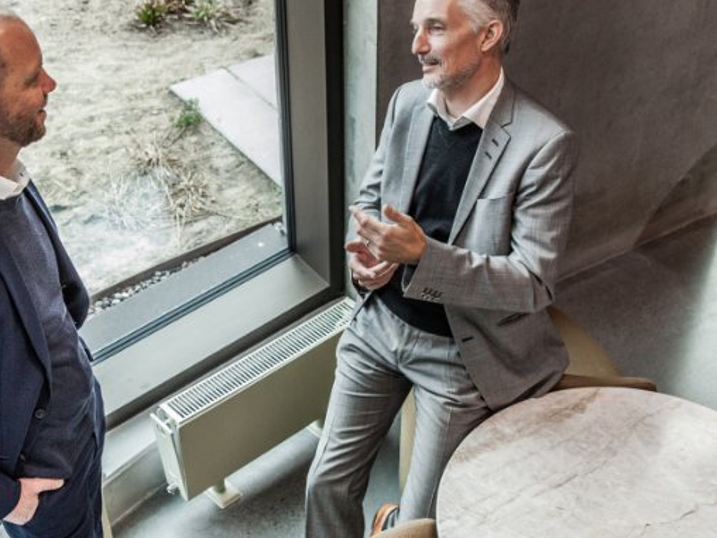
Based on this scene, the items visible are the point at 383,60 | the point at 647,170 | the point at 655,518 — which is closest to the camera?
the point at 655,518

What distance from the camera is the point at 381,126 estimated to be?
320 cm

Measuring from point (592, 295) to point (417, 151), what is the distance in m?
1.83

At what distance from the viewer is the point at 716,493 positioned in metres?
2.34

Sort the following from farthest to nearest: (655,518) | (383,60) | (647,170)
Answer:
(647,170)
(383,60)
(655,518)

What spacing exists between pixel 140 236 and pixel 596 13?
5.31 ft

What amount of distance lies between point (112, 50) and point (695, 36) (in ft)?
6.81

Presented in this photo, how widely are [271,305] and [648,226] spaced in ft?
5.55

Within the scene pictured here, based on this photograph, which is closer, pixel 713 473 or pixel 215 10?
pixel 713 473

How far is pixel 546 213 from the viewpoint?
236cm

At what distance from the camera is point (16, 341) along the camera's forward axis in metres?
1.82

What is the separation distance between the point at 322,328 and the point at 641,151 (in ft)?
5.09

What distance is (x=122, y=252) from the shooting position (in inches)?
127

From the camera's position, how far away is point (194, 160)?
11.0ft

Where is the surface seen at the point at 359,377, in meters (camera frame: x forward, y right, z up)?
(2.62, 0.00, -0.28)

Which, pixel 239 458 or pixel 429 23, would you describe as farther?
pixel 239 458

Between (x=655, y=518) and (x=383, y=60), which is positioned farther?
(x=383, y=60)

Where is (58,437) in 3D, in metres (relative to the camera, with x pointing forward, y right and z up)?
(2.00, -0.60, -0.34)

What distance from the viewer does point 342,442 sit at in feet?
8.62

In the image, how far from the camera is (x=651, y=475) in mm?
2376

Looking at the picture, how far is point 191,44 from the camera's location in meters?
3.16

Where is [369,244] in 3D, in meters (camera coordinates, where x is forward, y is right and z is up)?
(2.24, 0.02, 0.05)

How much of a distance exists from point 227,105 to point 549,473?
163 centimetres
